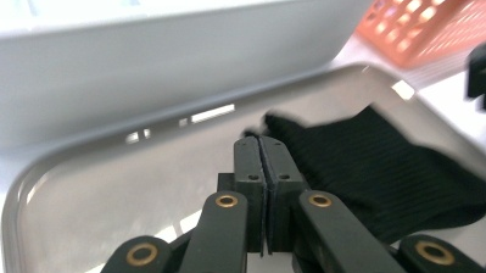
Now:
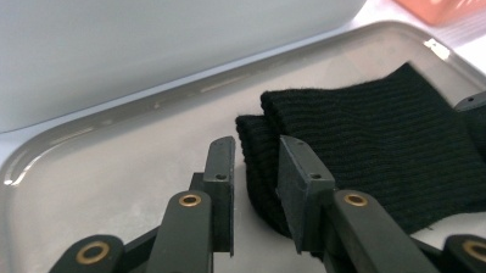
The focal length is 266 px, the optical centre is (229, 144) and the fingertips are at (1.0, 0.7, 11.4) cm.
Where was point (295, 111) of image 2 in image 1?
[282, 135]
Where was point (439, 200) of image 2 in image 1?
[399, 218]
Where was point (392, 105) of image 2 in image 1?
[360, 137]
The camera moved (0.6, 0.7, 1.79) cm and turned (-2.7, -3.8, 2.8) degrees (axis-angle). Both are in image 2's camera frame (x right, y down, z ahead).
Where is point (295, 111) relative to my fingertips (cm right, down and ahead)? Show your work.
Same point in image 1: (282, 135)
Lens distortion: small
Corrected for the turn = (282, 135) rotated by (2.7, 3.8, -2.8) degrees = (300, 119)
Parallax in y = 119 - 111 = 8 px, too small to triangulate
Depth by eye ≈ 11.7 cm
Right of the camera = (x - centre x) · depth / focal length = (295 - 229) · 11.7 / 266 = 2.9 cm
Down from the camera = (y - centre y) · depth / focal length = (111 - 144) · 11.7 / 266 = -1.5 cm
From the fingertips = (right, down, depth) - fingertips = (2.9, -1.5, 11.7) - (1.0, 0.7, 11.4) = (1.9, -2.2, 0.3) cm
Is that point where the fingertips would close? no
